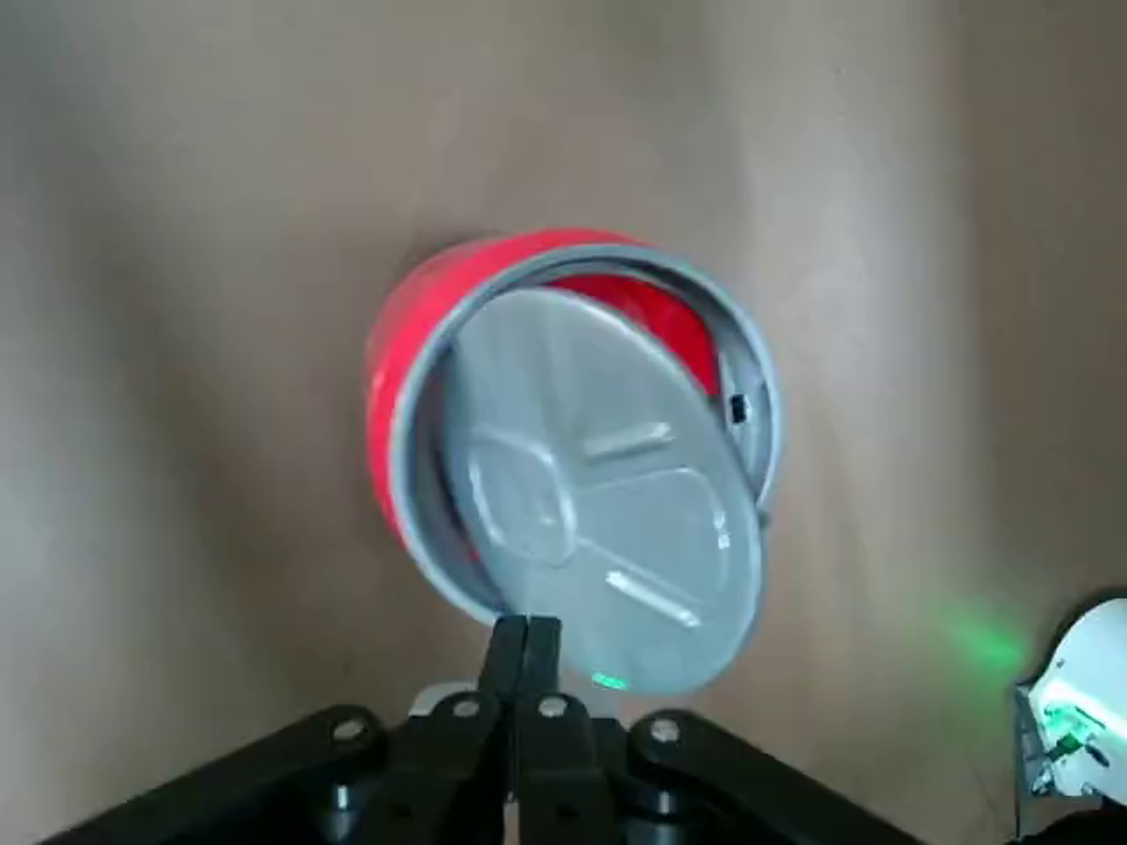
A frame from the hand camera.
Edge to edge, the lid spans 110 millimeters.
Based on the photo, the length of the lid is estimated at 159 millimeters.
The distance between the lens and the lid is 268 millimeters.
